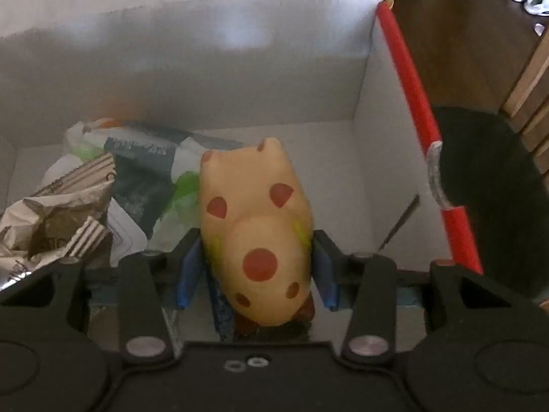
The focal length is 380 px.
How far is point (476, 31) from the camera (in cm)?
147.1
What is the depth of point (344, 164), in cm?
25.6
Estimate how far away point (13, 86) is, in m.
0.216
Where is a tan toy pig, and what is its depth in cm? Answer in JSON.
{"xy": [254, 215], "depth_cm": 12.7}
